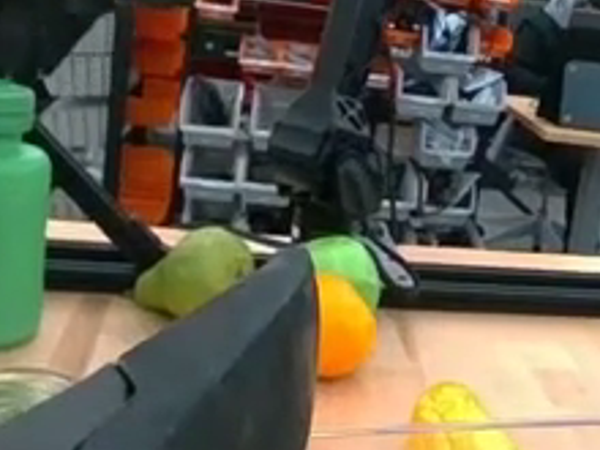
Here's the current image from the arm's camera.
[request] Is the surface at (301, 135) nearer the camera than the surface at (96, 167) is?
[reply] yep
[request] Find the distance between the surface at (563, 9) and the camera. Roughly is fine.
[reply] about 2.4 metres
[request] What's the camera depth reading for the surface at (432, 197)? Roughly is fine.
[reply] about 2.5 metres
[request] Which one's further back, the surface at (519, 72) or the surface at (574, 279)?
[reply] the surface at (519, 72)
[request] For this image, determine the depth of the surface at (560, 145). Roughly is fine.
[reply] about 2.4 metres
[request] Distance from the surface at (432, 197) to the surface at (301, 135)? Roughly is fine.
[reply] about 1.8 metres
